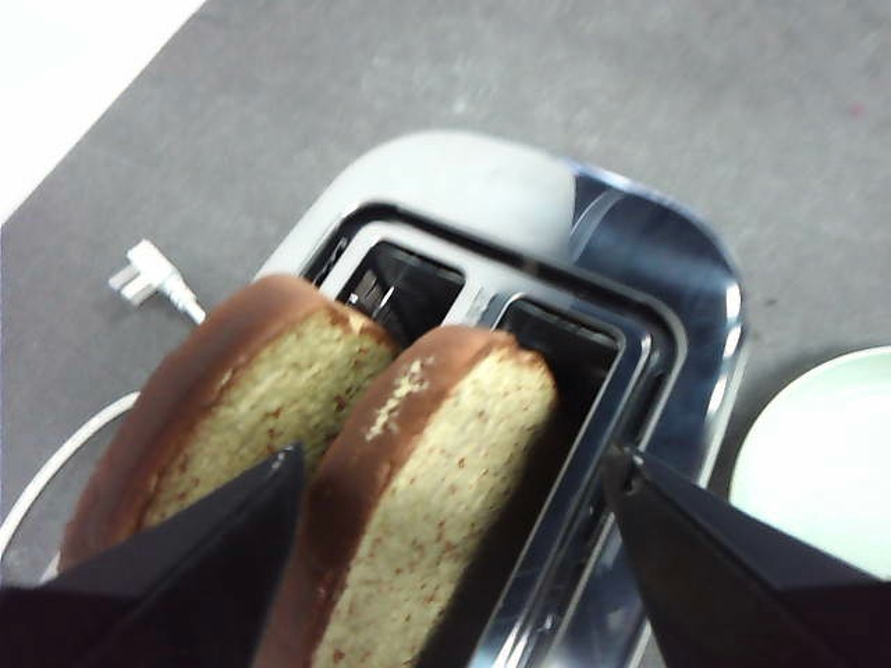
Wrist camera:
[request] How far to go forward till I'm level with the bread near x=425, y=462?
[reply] 0.011 m
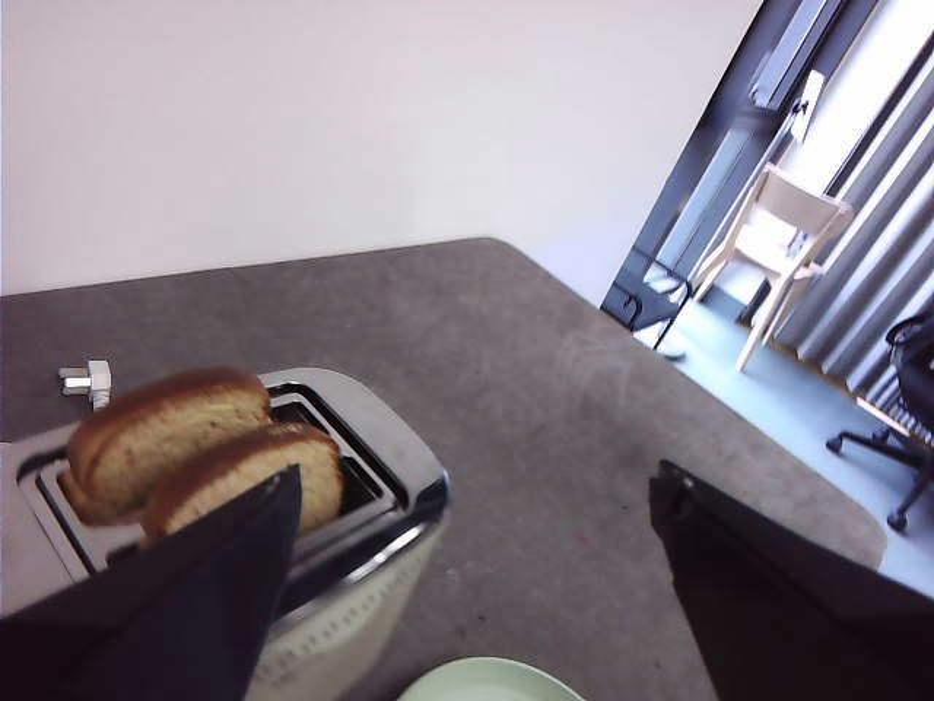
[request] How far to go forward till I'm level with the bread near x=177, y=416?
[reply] 0.182 m
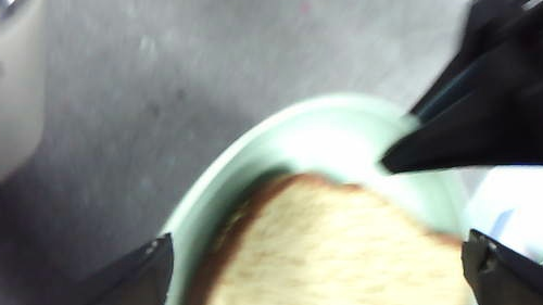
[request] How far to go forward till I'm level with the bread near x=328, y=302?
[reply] 0.033 m
